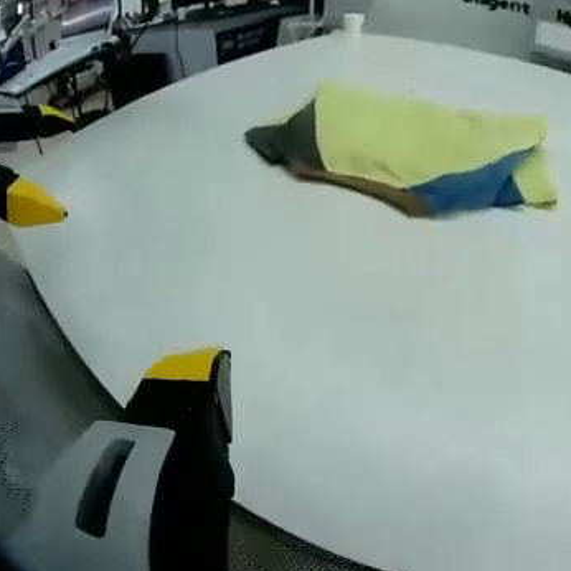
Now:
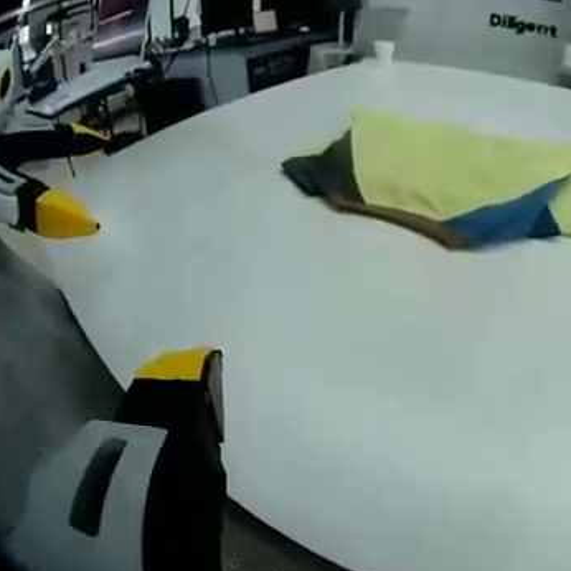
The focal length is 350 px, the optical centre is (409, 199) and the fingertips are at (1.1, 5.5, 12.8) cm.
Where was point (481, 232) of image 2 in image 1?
[444, 200]
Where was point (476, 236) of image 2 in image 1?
[438, 204]
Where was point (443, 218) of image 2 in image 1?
[404, 186]
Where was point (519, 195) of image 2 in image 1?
[482, 164]
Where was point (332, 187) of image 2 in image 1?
[294, 155]
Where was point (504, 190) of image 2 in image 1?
[468, 160]
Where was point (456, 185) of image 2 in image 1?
[421, 156]
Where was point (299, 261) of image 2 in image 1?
[260, 230]
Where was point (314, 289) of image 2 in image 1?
[275, 258]
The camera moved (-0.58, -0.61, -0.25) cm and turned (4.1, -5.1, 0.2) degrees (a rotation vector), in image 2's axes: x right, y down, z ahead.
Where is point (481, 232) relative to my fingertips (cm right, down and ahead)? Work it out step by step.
In image 1: (444, 200)
Lens distortion: small
Corrected for the turn = (444, 200) rotated by (-4.1, 5.1, -0.2) degrees = (476, 225)
Parallax in y = 225 - 232 = -7 px, too small to triangulate
Depth by eye ≈ 31.2 cm
Right of the camera = (x - centre x) * depth / focal length = (481 - 409) * 31.2 / 350 = 6.4 cm
Down from the camera = (y - centre y) * depth / focal length = (232 - 199) * 31.2 / 350 = 2.9 cm
Offset = (right, down, depth) - fingertips = (6.4, 2.9, 31.2) - (1.1, 5.5, 12.8) = (5.3, -2.6, 18.4) cm
If I closed now, would that point be between the fingertips? no
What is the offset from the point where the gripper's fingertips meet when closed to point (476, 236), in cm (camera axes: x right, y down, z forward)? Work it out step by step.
In image 1: (438, 204)
Lens distortion: small
Corrected for the turn = (438, 204) rotated by (-4.1, 5.1, -0.2) degrees = (470, 229)
Parallax in y = 229 - 236 = -7 px, too small to triangulate
Depth by eye ≈ 30.8 cm
Right of the camera = (x - centre x) * depth / focal length = (476 - 409) * 30.8 / 350 = 5.9 cm
Down from the camera = (y - centre y) * depth / focal length = (236 - 199) * 30.8 / 350 = 3.3 cm
Offset = (right, down, depth) - fingertips = (5.9, 3.3, 30.8) - (1.1, 5.5, 12.8) = (4.8, -2.2, 18.0) cm
If I closed now, would that point be between the fingertips? no
